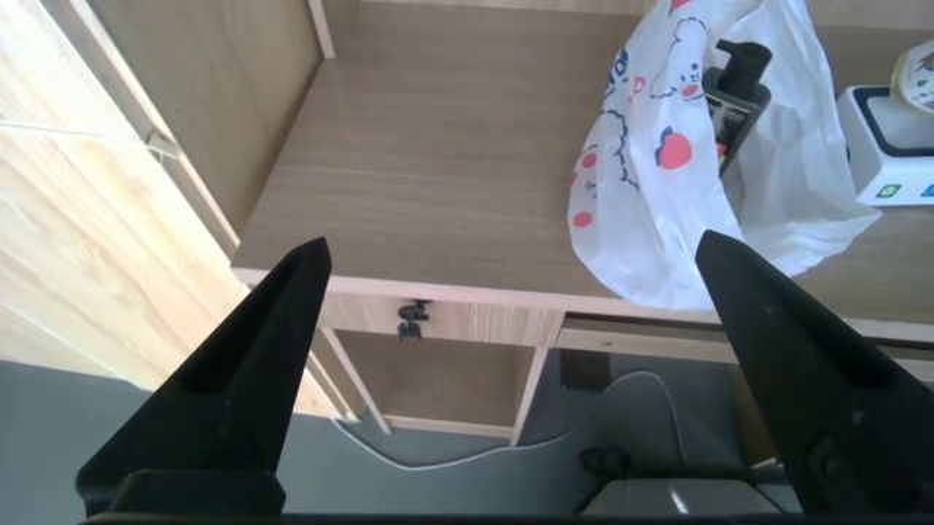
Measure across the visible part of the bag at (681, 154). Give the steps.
Physical size ≈ 26.1 cm
Edges: (569, 194), (835, 101)
Apparent size = √((835 − 569)² + (194 − 101)²) = 282 px
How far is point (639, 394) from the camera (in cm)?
111.9
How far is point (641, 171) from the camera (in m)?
0.37
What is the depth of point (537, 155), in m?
0.54
